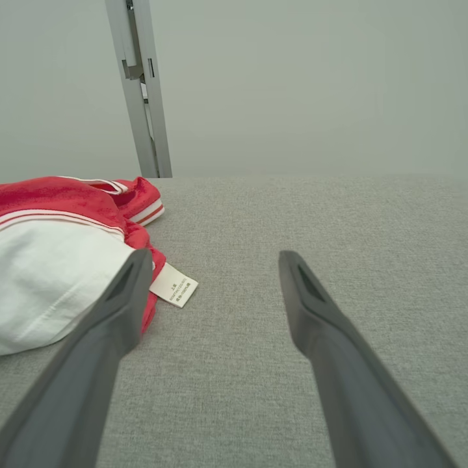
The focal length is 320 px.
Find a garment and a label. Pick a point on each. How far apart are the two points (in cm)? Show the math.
Garment: pixel (15, 260), depth ≈ 21.4 cm
Label: pixel (173, 285), depth ≈ 25.7 cm
Gap in the image plane ≈ 10.4 cm
Depth gap = 25.7 − 21.4 = 4.3 cm
Distance = √(gap in the image plane² + depth gap²) = √(10.4² + 4.3²) = 11.3 cm
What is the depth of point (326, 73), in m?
0.632
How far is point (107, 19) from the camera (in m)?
0.615
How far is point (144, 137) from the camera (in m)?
0.739
